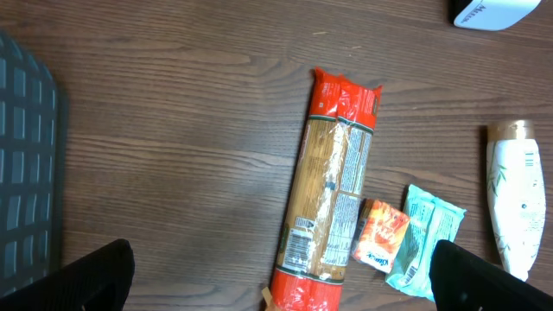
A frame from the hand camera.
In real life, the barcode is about 4.3 cm long.
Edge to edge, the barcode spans 2.7 cm.
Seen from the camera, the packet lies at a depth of 31.9 cm.
